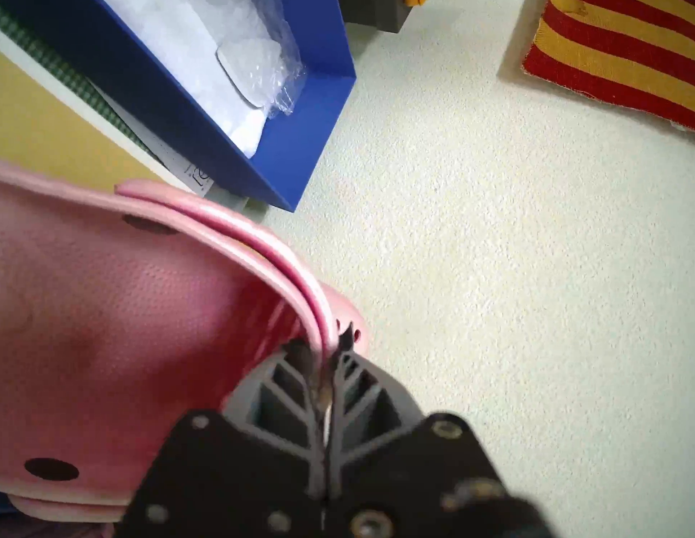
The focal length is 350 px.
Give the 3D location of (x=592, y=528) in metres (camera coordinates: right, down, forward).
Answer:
(0.216, 0.226, 0.258)

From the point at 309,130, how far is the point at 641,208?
34.9cm

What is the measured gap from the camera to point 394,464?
67 millimetres

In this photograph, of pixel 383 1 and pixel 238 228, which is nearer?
pixel 238 228

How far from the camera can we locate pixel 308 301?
116mm

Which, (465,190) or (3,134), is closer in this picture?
(3,134)

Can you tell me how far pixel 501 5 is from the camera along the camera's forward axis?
1.424 ft

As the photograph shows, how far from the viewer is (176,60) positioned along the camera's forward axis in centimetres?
23.4

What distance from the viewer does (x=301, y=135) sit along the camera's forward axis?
1.153 feet

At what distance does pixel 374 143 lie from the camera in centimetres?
40.9

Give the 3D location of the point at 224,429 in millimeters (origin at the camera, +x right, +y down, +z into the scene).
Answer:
(-26, 35, 73)

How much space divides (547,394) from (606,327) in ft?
0.27

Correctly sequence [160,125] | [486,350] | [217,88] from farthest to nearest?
[486,350] > [217,88] > [160,125]

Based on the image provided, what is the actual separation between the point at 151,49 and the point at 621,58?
20.23 inches

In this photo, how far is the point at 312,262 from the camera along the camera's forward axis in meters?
0.38

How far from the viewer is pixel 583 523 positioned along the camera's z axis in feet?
0.86

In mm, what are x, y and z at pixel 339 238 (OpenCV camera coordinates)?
(-8, -34, 384)

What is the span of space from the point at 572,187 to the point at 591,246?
6.6 cm

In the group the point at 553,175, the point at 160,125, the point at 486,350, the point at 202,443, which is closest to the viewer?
the point at 202,443

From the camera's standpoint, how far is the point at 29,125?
95mm

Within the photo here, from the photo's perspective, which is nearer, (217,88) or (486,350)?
(217,88)

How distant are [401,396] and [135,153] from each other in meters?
0.14

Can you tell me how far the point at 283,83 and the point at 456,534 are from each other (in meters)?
0.39
